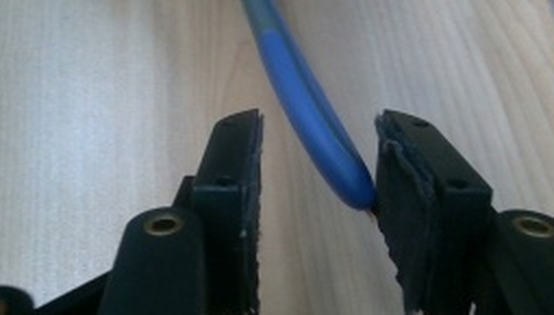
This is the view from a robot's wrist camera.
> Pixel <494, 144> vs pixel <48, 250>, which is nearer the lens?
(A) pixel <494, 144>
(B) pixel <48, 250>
B
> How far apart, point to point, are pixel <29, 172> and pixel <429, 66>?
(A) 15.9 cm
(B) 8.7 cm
A
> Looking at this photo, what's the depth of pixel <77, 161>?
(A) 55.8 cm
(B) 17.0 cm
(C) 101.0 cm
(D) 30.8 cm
B
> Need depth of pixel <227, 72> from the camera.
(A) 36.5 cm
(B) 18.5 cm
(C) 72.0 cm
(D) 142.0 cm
B
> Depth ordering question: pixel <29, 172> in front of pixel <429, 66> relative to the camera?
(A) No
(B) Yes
B
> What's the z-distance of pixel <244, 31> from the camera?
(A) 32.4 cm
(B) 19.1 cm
B
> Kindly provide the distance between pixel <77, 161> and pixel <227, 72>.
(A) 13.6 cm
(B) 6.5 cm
B
